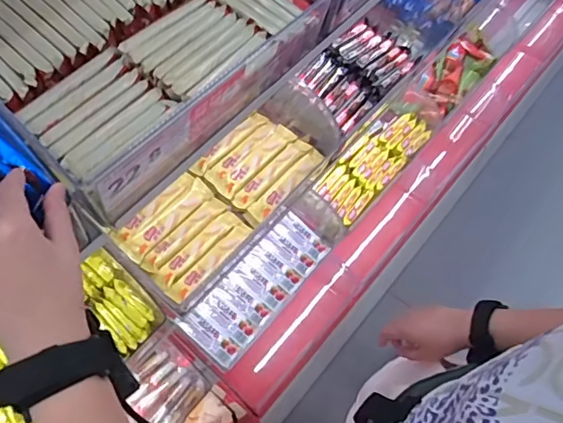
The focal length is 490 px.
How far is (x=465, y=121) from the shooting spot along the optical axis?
1.49m

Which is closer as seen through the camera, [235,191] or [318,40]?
[318,40]

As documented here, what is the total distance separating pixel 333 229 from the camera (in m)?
0.98

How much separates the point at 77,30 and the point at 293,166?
359mm

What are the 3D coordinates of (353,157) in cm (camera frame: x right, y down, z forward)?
(14.9, -11.1, 101.4)

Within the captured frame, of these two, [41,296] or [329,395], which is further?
[329,395]

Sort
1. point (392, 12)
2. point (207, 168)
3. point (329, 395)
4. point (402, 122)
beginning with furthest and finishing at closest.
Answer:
point (329, 395) > point (402, 122) > point (392, 12) > point (207, 168)

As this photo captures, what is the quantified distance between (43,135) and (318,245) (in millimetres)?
657

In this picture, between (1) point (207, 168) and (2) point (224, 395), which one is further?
(2) point (224, 395)

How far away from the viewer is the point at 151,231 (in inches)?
27.31

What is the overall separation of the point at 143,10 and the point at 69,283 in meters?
0.31

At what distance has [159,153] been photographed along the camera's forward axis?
42.3 cm

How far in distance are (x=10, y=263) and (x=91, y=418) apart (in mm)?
107

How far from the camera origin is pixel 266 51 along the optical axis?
19.05 inches

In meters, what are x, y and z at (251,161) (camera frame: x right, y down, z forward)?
(-0.045, -0.076, 0.738)

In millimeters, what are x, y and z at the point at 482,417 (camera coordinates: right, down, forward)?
(132, 136, 321)

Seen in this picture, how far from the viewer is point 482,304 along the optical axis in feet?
1.99

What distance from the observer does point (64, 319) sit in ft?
1.04

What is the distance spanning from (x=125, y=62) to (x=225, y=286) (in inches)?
21.69

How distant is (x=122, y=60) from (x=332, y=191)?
57.8 cm

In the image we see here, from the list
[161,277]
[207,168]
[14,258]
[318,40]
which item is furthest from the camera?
[207,168]

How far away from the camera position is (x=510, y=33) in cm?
124.3

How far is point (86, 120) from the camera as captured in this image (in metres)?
0.44
